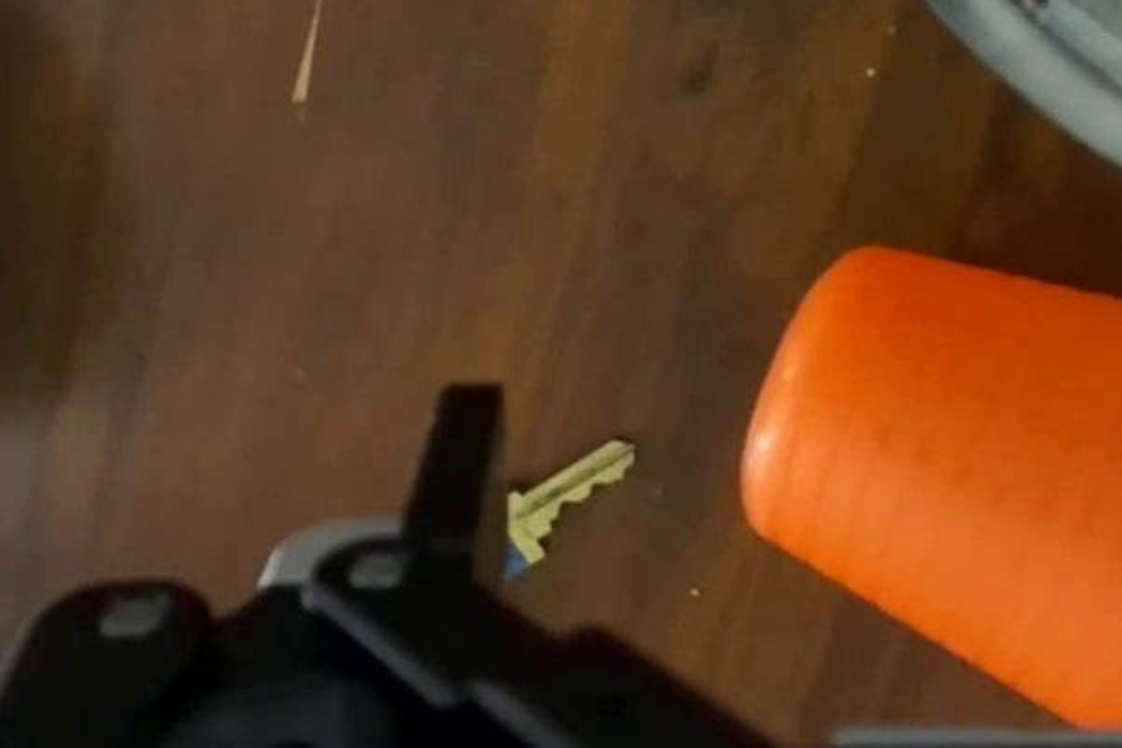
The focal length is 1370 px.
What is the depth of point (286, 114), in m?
0.309
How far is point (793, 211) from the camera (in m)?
0.284
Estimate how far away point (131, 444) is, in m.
0.335
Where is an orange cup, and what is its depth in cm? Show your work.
Location: (996, 416)
Edges: (973, 665), (1083, 293)
Apparent size = sqrt((1083 - 973)^2 + (665 - 293)^2) = 388 px
True size ≈ 6.5 cm
Distance = focal length * true size / apparent size = 1370 * 6.5 / 388 = 23.0 cm
